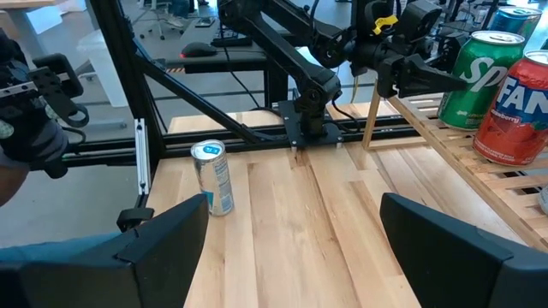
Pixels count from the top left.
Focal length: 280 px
| the orange-red can L/R | right |
| the orange-red can distance to camera (inches) | 12.4 |
